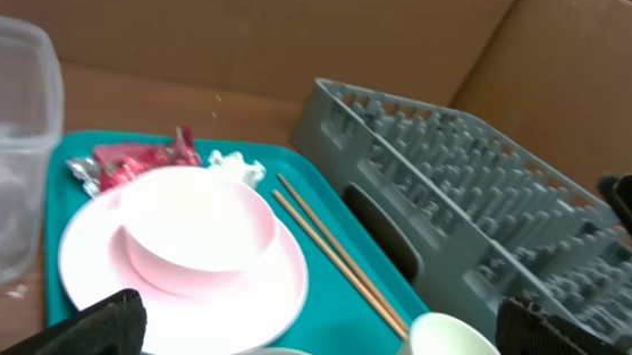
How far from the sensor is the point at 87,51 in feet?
1.69

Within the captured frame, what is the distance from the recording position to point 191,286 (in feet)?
0.85

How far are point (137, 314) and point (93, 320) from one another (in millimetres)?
18

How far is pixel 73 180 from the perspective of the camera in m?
0.33

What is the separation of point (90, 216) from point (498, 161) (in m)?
0.71

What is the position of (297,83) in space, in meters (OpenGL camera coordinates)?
(-0.035, 0.184, -0.722)

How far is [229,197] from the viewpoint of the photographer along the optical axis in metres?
0.34

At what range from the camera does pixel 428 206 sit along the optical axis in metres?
0.41

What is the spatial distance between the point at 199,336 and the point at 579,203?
2.402 ft

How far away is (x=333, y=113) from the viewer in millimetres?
530

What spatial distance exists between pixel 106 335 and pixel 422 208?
37.0 cm

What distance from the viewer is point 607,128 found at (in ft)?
2.56

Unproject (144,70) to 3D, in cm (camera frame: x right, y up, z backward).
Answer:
(-26.3, 16.4, -56.8)

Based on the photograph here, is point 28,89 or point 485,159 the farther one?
point 485,159

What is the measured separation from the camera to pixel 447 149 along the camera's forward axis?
720 mm

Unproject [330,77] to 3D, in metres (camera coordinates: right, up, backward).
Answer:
(0.030, 0.204, -0.753)

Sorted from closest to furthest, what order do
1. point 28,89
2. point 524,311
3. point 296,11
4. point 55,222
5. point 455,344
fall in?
point 524,311, point 455,344, point 55,222, point 28,89, point 296,11

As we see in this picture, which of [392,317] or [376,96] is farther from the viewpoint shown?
[376,96]

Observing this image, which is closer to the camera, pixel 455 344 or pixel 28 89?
pixel 455 344

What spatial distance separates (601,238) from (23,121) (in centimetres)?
81.1

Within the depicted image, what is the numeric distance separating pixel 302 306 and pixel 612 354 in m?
0.28

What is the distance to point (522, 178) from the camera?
69.1 cm

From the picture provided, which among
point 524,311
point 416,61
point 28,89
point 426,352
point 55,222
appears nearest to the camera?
point 524,311
